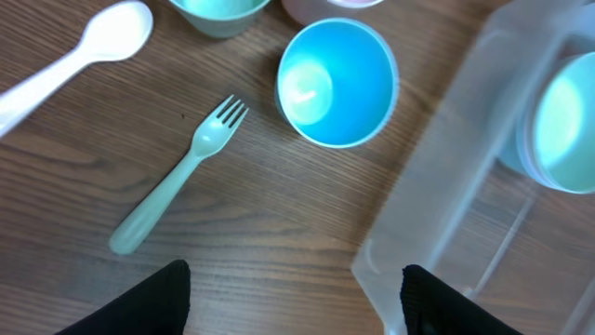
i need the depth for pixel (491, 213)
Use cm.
33.1
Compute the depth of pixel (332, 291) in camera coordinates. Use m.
0.304
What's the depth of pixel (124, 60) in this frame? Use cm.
22.9
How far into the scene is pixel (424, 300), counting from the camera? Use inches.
3.1
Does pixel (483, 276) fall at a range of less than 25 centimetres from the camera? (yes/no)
No.
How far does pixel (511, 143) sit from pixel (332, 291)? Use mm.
222
